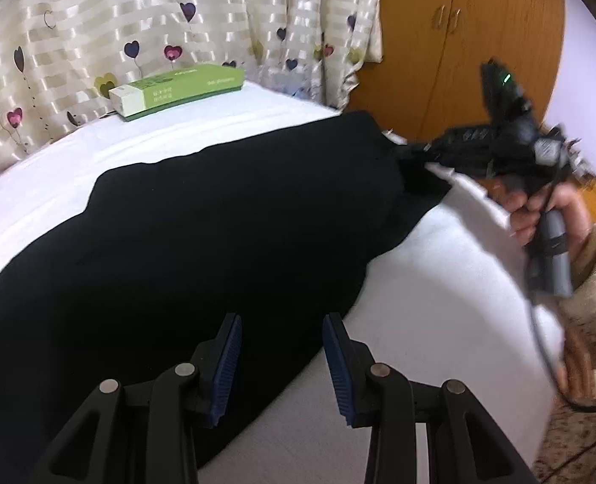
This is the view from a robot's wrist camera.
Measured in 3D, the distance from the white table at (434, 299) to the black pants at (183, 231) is 18.0 cm.
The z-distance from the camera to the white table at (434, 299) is 16.4 cm.
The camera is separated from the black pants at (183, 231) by 16.3 cm.
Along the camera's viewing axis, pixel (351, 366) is 7.9 cm out.
